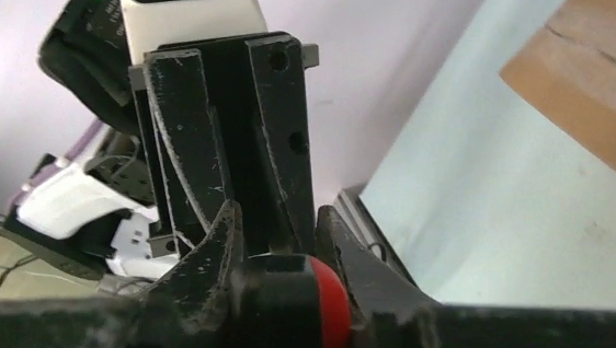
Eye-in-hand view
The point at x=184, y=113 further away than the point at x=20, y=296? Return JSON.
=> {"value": false}
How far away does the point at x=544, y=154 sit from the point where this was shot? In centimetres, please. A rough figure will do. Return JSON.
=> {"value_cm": 48}
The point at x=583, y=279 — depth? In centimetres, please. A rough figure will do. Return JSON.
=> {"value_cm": 39}
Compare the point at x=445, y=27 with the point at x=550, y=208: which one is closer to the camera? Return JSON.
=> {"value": "point at x=550, y=208"}
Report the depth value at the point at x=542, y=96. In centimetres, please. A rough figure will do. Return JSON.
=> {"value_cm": 34}
